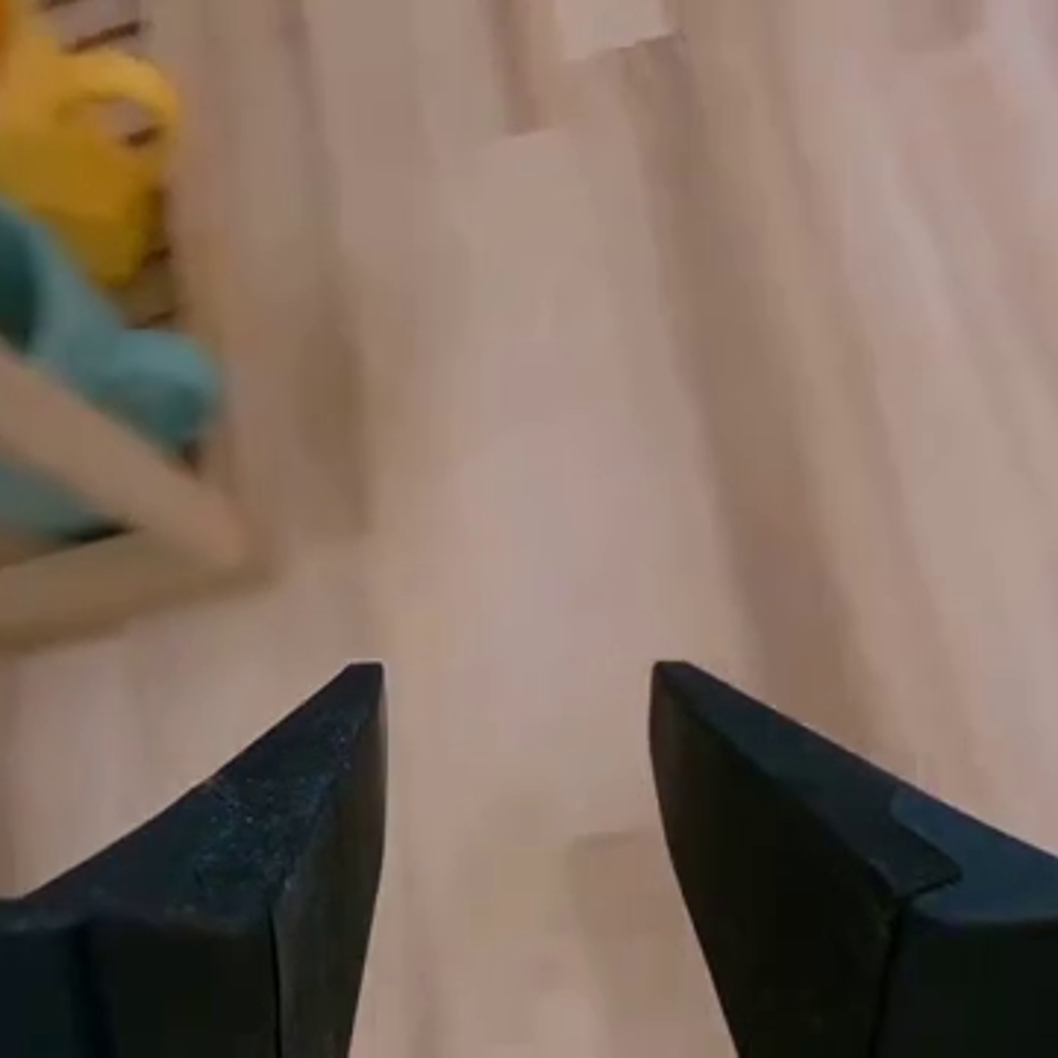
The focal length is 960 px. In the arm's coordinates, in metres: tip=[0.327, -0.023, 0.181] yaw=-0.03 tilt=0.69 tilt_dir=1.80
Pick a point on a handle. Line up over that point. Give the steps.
Handle: pixel (116, 74)
Where the gripper would land: (602, 779)
Offset right in the image ≈ -0.127 m
Offset up in the image ≈ 0.197 m
Image right, in the arm's axes = (cos(yaw), sin(yaw)) = (cos(-0.03), sin(-0.03)) = (1.000, -0.030)
Image up, in the arm's axes = (-sin(yaw), cos(yaw)) = (0.030, 1.000)
Move = offset right * image right + offset up * image up = -0.127 * (1.000, -0.030) + 0.197 * (0.030, 1.000) = (-0.121, 0.201) m
Goal = tip + move = (0.327, -0.023) + (-0.121, 0.201) = (0.206, 0.178) m
Distance to move = sqrt((-0.121)^2 + 0.201^2) = 0.235 m
Already lined up (within 0.02 m)? 0.235 >= 0.02, so no
